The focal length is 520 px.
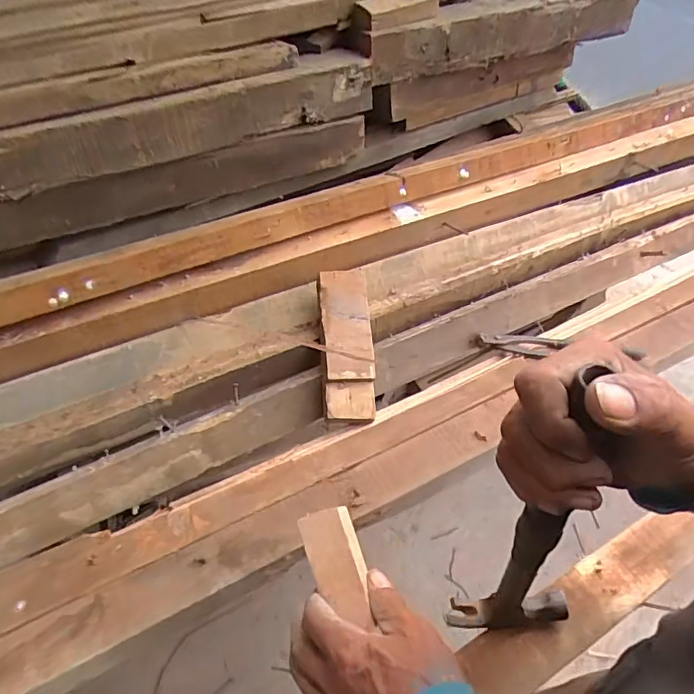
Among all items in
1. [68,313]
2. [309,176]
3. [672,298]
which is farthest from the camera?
[309,176]

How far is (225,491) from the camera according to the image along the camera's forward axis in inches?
22.37

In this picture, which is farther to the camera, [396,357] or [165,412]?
[396,357]

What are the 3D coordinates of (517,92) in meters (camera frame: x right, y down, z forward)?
(0.392, -0.585, 1.198)

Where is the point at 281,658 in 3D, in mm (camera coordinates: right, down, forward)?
(-141, 674, 1127)

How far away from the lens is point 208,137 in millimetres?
834

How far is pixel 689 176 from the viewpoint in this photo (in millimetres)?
1021

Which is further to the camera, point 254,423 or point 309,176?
point 309,176

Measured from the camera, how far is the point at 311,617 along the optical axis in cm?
38.0

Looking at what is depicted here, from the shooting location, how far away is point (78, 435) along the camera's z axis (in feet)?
1.867

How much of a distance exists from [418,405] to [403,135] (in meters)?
0.659

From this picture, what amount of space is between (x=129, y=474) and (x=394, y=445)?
0.296 metres

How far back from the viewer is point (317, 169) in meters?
0.965

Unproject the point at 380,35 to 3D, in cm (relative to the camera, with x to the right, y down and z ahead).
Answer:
(5.7, -53.6, 89.7)

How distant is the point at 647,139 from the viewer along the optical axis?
96.5 cm

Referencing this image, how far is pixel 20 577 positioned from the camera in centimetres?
49.9

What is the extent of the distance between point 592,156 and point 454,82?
309 millimetres

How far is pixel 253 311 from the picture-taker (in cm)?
67.8

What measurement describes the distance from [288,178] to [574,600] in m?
0.776

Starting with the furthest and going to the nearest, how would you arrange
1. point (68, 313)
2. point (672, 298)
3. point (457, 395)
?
point (672, 298) → point (457, 395) → point (68, 313)

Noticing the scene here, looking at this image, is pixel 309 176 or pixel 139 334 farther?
pixel 309 176

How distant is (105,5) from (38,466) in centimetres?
66.0

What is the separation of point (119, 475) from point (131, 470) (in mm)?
13
